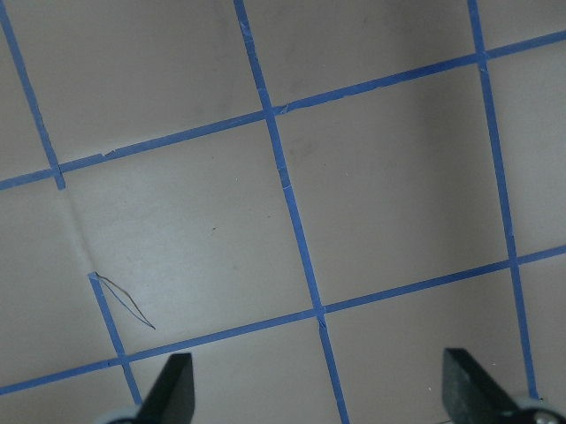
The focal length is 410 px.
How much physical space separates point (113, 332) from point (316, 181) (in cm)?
30.4

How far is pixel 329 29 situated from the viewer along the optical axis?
439 millimetres

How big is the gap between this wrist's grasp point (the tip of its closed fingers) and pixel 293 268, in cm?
32.7

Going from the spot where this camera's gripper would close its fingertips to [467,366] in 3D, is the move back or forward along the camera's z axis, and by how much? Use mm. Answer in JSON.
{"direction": "back", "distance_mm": 31}

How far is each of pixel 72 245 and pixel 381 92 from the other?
0.392m

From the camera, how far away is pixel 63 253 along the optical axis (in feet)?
1.569

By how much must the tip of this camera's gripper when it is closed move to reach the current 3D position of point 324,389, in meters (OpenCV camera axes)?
(0.038, 0.165, 0.357)

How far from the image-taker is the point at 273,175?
0.466m

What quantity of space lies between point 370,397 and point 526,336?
20.9cm

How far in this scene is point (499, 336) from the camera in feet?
1.669

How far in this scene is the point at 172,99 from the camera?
0.449 m

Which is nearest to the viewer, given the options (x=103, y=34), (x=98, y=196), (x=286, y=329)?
(x=103, y=34)

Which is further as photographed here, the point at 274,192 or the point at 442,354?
the point at 442,354

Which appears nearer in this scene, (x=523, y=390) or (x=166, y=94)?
(x=166, y=94)

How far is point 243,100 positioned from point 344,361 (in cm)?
33.6

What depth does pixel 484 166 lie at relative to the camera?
46.9cm

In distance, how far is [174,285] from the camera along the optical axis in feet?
1.602

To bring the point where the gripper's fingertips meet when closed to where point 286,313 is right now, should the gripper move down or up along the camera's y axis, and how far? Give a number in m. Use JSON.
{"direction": "down", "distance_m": 0.065}

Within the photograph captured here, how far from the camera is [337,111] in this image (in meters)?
0.455

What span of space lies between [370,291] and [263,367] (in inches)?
6.40

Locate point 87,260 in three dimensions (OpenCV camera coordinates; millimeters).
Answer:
(-231, 56, 481)

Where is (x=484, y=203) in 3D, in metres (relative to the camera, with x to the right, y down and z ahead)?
(0.231, -0.010, 0.477)

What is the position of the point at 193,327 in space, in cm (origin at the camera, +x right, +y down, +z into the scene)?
(-11.1, 14.0, 49.9)

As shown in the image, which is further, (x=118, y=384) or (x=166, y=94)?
(x=118, y=384)

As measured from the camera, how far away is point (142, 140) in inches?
17.98

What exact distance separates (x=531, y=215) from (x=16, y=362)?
2.119 feet

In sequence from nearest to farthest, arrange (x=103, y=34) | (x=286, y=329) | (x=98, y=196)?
(x=103, y=34) → (x=98, y=196) → (x=286, y=329)
